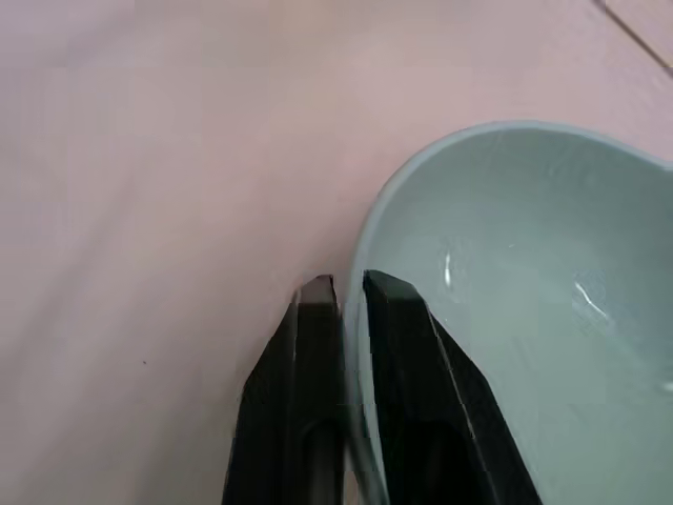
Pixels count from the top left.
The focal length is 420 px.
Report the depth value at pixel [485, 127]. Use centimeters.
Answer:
About 10.5 centimeters
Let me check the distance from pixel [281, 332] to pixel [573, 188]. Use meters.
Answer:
About 0.107 meters
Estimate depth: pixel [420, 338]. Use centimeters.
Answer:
About 6.7 centimeters
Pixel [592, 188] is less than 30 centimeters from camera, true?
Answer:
Yes
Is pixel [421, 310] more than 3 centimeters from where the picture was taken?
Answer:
Yes
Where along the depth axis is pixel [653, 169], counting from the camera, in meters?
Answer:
About 0.117 meters
